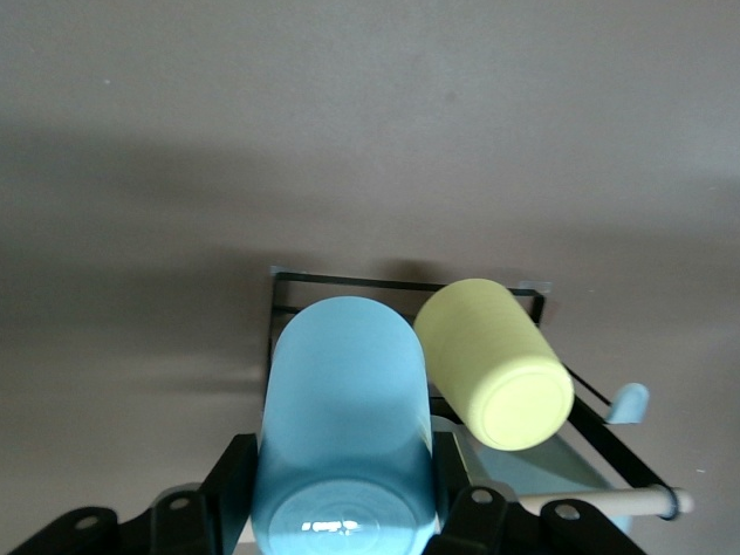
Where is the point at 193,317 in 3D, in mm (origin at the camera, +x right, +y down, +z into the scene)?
(-134, 31, 346)

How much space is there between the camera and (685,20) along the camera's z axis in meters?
0.347

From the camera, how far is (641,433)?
1.606 ft

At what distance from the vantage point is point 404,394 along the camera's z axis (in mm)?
159

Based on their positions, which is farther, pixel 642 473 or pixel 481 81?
pixel 481 81

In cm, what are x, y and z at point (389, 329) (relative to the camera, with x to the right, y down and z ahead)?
(0.8, 2.2, 18.9)

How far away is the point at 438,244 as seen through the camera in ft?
1.204

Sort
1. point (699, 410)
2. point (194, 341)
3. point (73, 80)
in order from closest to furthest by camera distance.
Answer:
point (73, 80), point (194, 341), point (699, 410)

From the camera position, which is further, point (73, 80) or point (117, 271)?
point (117, 271)

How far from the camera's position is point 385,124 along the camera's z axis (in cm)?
32.8

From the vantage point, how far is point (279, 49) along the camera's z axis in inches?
11.78

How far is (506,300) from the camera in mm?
270

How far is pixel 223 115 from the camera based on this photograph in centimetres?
30.5

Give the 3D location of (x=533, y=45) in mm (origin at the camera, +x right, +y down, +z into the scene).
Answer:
(120, -170, 330)

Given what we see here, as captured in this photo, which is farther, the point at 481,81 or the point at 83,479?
the point at 83,479

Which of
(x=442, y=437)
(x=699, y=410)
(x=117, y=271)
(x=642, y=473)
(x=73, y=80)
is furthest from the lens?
(x=699, y=410)

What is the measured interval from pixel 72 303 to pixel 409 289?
0.826ft

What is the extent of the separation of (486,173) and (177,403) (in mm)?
308

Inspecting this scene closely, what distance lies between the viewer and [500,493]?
0.375 ft

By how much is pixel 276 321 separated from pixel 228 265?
0.057m

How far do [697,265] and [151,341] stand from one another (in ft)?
1.608

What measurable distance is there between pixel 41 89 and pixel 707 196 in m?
0.524

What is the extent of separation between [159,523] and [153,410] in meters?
0.293
